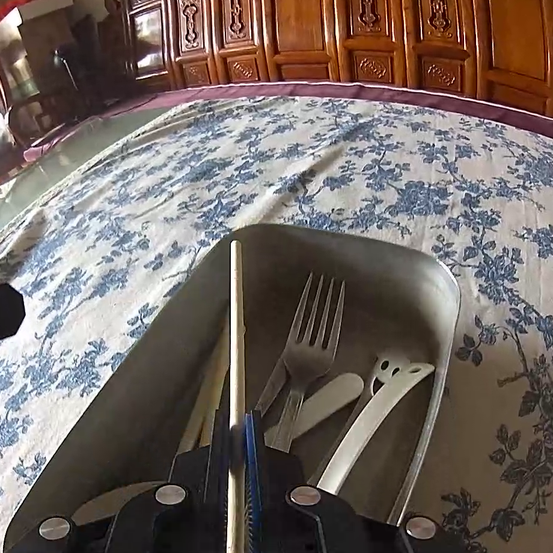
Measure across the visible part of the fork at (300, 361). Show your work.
Actual span ≈ 2.5 cm
Opposite edges: (282, 356), (327, 370)
Apparent span = √((327 − 282)² + (370 − 356)²) = 47 px
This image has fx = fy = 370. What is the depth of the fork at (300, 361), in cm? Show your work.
Depth = focal length × actual span / apparent span = 370 × 2.5 / 47 = 19.7 cm
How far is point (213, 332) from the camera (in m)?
0.20
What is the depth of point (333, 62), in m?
0.93
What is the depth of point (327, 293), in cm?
20.0
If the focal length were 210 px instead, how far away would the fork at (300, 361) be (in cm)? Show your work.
Depth = focal length × actual span / apparent span = 210 × 2.5 / 47 = 11.2 cm
